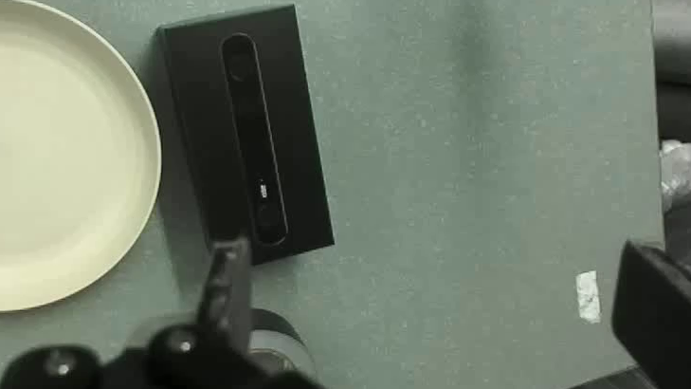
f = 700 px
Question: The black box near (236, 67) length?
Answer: 19.9 centimeters

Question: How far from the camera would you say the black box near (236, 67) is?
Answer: 53.2 centimeters

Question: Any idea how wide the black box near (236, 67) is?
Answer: 10.3 centimeters

